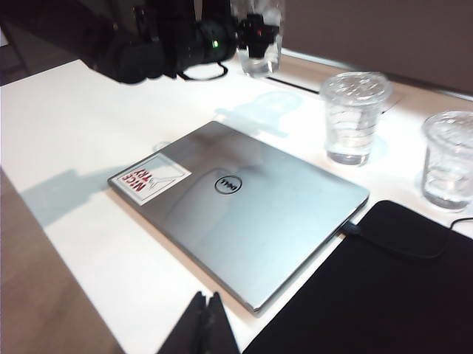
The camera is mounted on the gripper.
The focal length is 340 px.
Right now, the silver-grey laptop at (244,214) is 351 millimetres from the gripper tips.
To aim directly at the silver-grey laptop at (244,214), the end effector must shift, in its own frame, down.
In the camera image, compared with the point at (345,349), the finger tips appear higher.
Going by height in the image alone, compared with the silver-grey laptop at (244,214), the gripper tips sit lower.
